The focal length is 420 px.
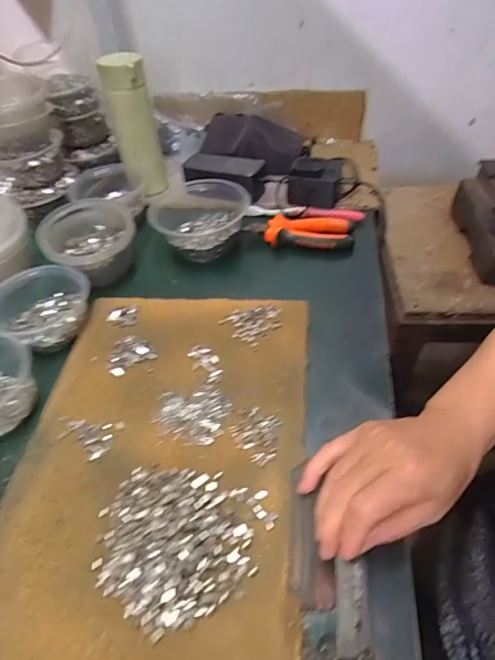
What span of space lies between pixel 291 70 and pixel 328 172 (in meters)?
0.217

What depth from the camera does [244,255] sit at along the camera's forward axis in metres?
0.604

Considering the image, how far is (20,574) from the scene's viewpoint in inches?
12.96

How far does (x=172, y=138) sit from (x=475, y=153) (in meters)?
0.568

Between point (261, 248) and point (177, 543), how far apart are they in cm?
40.2

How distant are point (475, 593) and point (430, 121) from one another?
694mm

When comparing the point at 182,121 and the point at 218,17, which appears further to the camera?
the point at 182,121

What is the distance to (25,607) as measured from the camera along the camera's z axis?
313mm

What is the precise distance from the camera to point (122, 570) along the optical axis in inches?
12.51

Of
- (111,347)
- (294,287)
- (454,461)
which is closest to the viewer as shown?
(454,461)

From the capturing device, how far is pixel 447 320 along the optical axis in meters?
0.513

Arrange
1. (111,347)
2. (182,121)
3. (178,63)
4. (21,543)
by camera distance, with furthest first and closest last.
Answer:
(182,121) > (178,63) > (111,347) > (21,543)

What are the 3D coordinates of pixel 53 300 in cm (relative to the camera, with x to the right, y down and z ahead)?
(-24.9, -3.8, 53.3)

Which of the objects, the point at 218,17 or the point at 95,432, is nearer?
the point at 95,432

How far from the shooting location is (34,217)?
617mm

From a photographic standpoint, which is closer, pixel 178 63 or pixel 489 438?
pixel 489 438

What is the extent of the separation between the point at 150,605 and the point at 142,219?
1.676 feet

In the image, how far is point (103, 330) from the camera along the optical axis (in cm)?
49.7

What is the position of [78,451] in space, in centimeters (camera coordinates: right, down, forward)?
(-16.0, 11.5, 39.5)

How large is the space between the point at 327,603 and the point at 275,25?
0.676 metres

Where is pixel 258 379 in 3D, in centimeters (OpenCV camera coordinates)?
(1.1, 5.2, 43.2)

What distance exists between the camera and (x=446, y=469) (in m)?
0.287

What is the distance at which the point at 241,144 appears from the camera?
67.9cm
